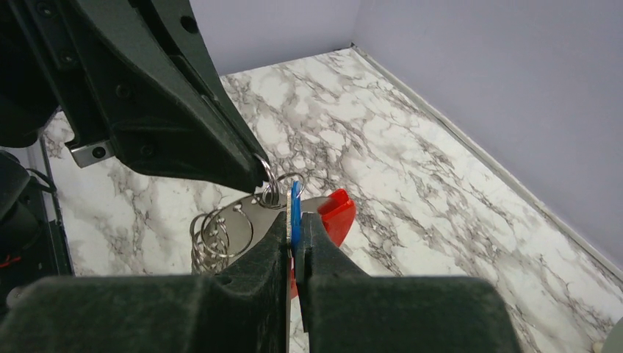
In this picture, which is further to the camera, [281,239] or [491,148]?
[491,148]

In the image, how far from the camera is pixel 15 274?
1.257 ft

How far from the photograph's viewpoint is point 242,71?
0.71 m

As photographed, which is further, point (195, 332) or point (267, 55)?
point (267, 55)

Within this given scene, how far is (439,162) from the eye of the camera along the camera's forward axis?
631 millimetres

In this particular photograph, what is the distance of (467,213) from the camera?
0.56 metres

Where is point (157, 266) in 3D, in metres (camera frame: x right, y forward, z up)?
(-0.209, 0.422, -0.117)

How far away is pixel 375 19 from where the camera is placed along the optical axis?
2.639ft

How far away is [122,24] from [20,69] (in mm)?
60

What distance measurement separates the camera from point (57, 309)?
33 millimetres

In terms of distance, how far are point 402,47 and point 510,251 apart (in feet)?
1.67

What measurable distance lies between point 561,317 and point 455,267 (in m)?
0.16

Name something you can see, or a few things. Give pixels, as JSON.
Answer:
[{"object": "key", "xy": [294, 199]}]

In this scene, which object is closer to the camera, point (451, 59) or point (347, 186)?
point (347, 186)

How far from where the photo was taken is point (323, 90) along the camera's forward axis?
2.360 ft

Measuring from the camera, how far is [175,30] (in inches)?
5.48

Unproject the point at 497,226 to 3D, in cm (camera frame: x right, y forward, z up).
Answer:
(32.1, 55.2, -8.4)

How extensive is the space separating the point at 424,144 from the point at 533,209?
233mm
